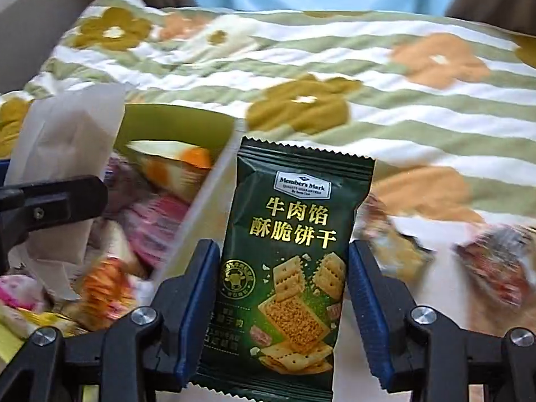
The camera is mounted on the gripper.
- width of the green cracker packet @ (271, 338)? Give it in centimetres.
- 4.0 centimetres
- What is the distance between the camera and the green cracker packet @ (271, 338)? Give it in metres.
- 0.099 metres
